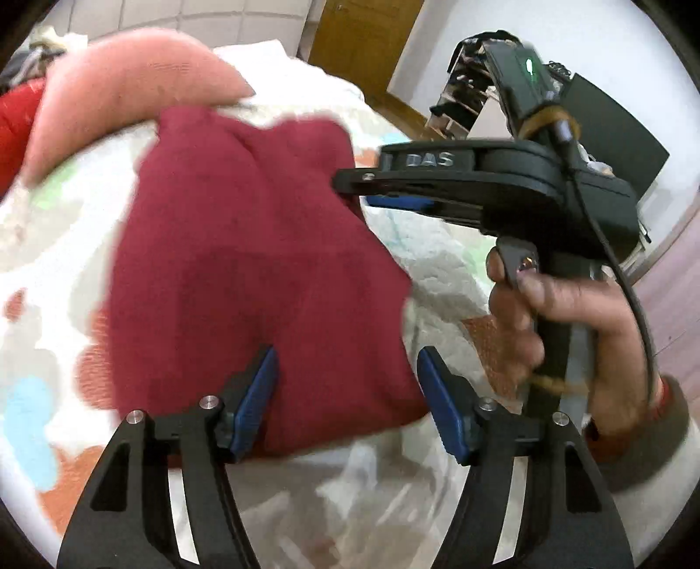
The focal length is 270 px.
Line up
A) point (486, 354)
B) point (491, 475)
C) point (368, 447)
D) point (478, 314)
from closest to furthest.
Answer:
1. point (491, 475)
2. point (368, 447)
3. point (486, 354)
4. point (478, 314)

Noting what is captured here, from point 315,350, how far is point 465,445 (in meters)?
0.09

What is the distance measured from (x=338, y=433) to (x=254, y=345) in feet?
0.22

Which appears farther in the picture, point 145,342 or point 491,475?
point 145,342

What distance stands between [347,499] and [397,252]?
0.21 meters

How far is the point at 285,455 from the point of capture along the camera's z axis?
0.408 feet

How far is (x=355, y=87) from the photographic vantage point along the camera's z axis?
1.967 feet

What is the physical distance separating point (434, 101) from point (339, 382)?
275.8cm

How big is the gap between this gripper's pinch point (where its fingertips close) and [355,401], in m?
0.03

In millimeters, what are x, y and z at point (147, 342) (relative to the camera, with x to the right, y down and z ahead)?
(-101, 29, 107)

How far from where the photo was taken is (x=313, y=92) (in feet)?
1.65

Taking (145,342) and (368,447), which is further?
(368,447)

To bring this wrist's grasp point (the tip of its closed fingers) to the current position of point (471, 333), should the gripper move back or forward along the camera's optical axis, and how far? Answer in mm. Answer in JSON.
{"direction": "forward", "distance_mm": 86}

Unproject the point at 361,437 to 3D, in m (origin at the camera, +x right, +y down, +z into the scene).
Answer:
(0.009, 0.092, 0.145)

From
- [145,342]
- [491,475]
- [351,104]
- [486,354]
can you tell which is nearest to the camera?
[491,475]

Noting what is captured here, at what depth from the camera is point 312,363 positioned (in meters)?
0.13

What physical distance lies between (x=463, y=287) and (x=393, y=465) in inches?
6.96

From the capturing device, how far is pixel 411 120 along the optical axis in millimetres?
2224

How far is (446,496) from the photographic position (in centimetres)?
13.5

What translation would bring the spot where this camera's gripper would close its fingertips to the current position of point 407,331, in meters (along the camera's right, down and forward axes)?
(0.048, 0.001, 0.074)

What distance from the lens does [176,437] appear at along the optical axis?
0.194 feet

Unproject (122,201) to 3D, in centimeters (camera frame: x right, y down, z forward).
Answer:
(-23.2, -8.7, 19.6)

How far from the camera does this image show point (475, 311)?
0.23 metres

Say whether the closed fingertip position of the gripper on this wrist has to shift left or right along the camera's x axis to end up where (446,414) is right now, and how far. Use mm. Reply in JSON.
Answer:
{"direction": "right", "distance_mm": 34}

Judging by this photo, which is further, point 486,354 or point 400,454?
point 486,354

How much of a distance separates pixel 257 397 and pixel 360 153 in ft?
1.13

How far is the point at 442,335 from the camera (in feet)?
0.69
